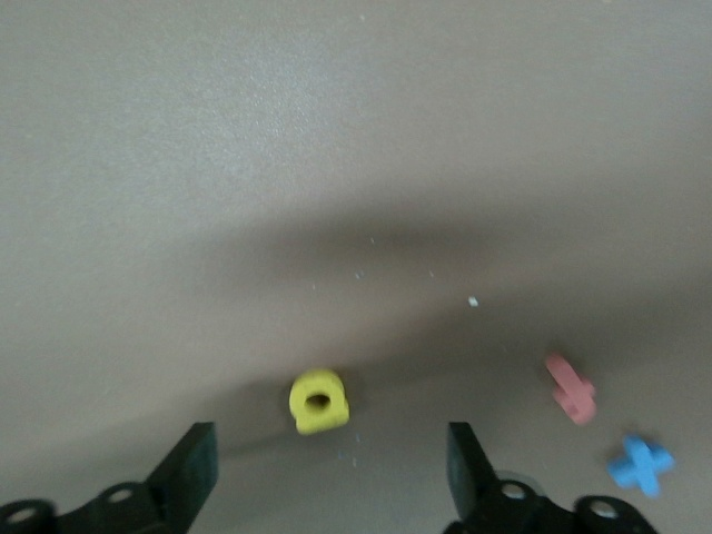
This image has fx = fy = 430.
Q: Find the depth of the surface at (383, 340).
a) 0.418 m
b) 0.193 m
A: b
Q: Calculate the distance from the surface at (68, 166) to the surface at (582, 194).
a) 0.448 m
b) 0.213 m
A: b
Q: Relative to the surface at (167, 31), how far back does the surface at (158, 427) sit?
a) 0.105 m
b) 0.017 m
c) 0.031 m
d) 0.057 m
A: c
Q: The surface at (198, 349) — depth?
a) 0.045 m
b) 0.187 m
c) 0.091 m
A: b
